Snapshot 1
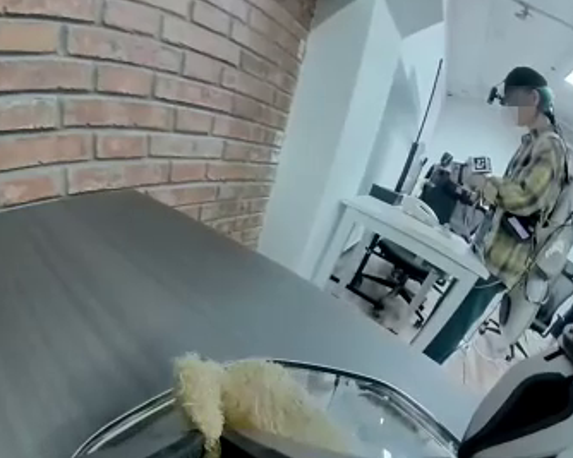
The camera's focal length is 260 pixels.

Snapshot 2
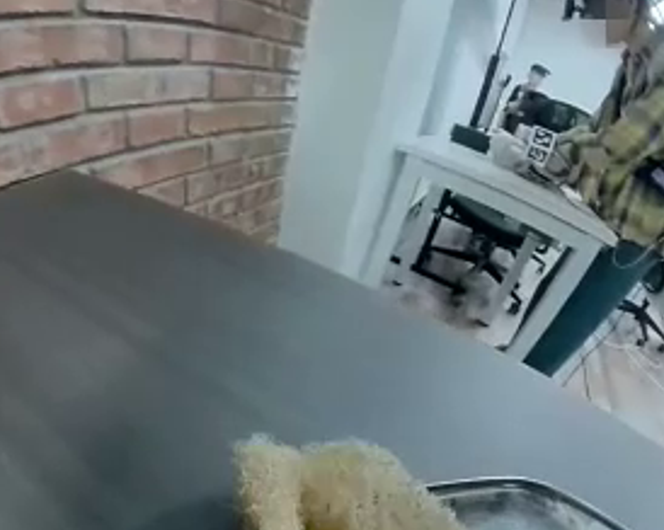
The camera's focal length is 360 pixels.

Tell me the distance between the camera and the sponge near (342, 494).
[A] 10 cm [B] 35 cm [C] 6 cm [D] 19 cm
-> [A] 10 cm
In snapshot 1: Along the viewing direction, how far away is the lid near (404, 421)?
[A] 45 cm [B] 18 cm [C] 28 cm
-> [B] 18 cm
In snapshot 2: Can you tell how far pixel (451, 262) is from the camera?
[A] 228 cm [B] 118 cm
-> [A] 228 cm
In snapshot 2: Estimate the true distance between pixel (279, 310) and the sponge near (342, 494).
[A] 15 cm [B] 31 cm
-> [A] 15 cm
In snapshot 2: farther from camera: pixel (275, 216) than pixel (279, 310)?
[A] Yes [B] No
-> [A] Yes
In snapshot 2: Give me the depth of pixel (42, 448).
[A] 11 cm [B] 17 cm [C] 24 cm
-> [A] 11 cm
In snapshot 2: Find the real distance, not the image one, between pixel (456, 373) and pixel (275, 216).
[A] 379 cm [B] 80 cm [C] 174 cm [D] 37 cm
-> [B] 80 cm
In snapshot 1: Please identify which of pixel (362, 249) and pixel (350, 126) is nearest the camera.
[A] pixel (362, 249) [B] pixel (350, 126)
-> [B] pixel (350, 126)
